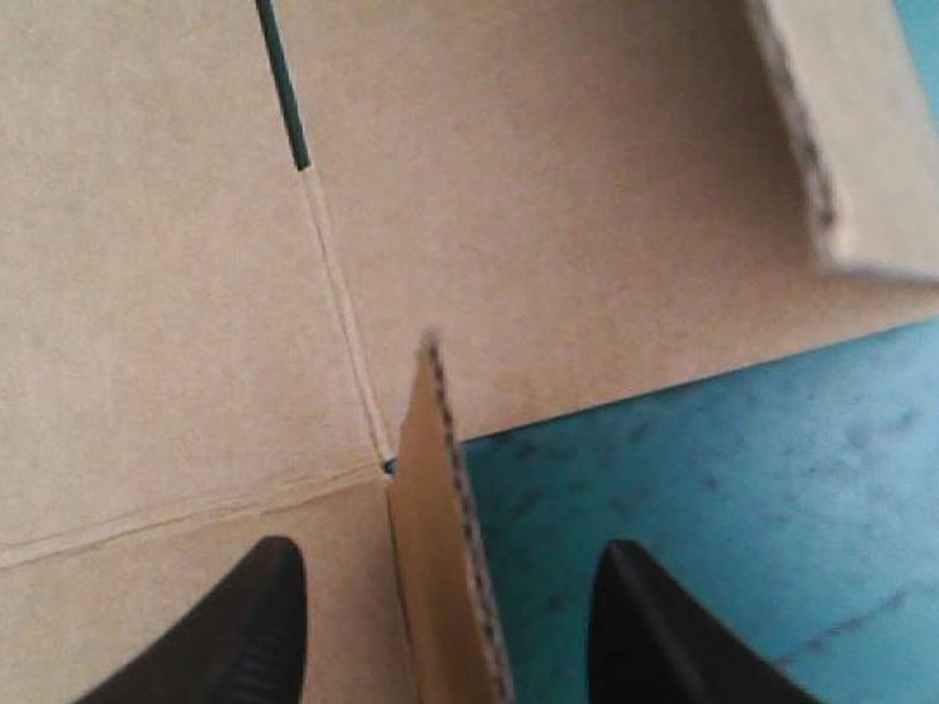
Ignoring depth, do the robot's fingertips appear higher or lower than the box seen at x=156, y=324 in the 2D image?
In the 2D image, the robot's fingertips appear lower than the box seen at x=156, y=324.

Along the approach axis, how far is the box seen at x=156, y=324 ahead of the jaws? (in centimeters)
7.1 centimeters ahead.

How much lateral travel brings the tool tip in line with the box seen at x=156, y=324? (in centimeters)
From here, 6.1 centimeters left.

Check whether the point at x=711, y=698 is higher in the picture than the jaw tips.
No.

